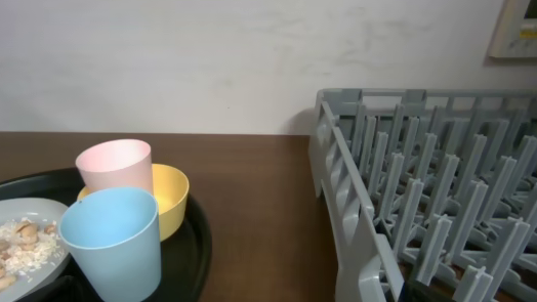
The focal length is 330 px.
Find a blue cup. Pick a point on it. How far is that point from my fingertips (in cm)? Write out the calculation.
Where the fingertips would meet: at (237, 295), depth ≈ 9.5 cm
Blue cup: at (110, 221), depth ≈ 30.3 cm
Forward = object depth − fingertip depth = 30.3 − 9.5 = 20.8 cm
Right of the fingertips ≈ -11.6 cm
Down from the fingertips ≈ 0.9 cm
Total distance = √(forward² + right² + down²) = √(20.8² + (-11.6)² + 0.9²) = 23.8 cm
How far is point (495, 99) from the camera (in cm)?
48.9
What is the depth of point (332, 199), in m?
0.344
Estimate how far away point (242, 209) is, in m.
0.423
